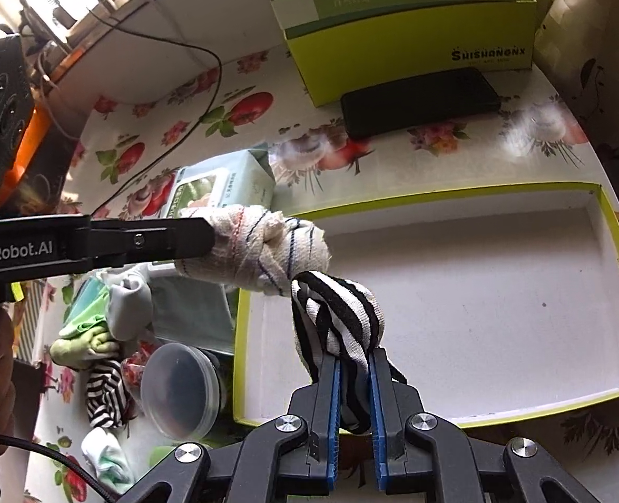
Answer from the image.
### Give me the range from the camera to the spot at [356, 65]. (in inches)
12.0 inches

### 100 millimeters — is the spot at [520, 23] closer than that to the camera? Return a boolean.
false

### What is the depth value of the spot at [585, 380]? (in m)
0.144 meters

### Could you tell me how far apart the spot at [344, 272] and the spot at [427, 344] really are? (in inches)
3.3 inches

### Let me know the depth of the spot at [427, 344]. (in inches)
7.9 inches

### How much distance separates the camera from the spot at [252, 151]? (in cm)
28.1 centimeters

